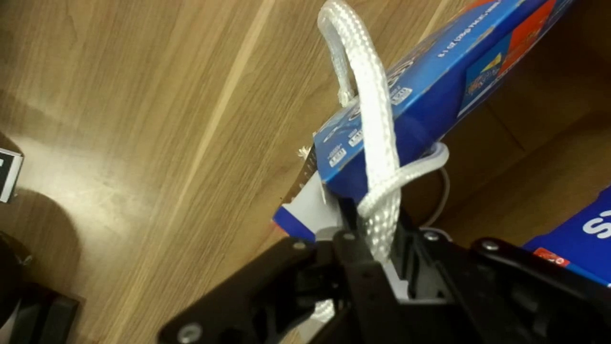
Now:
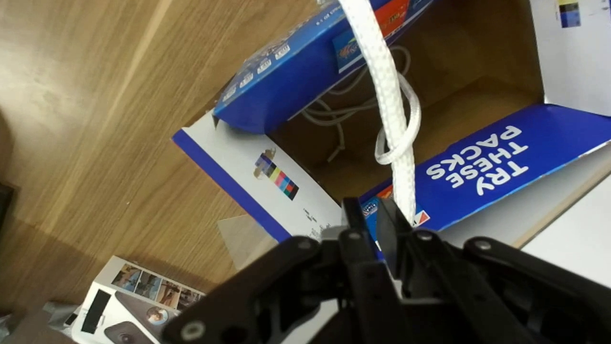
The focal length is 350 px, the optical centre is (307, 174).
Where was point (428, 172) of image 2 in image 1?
[587, 229]
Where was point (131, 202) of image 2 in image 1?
hidden
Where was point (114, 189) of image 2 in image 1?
[181, 292]
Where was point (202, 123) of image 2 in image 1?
[302, 198]
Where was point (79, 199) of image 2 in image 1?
[144, 307]
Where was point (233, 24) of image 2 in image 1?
[298, 99]
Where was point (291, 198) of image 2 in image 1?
hidden
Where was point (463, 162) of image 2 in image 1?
out of view
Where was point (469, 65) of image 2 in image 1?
[570, 102]
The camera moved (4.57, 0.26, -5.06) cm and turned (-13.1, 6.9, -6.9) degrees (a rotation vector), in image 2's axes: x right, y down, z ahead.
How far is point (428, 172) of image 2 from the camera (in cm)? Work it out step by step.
Same point in image 1: (587, 229)
Lens distortion: small
With the camera's turn undone = (587, 229) rotated by (13.1, -6.9, 6.9) degrees = (516, 175)
Parallax in x = 516 - 428 = 88 px
Pixels from centre = 516 - 307 = 209 px
Depth = (focal length × move right - pixels from centre × move ahead) / parallax = (350 × 4.57 - 209 × (-5.06)) / 88 = (1599.5 - (-1057.54)) / 88 = 2657.04 / 88 = 30.2 cm
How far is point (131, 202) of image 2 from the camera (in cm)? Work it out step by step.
Same point in image 1: hidden, so can't triangulate
Depth ≈ 49.7 cm
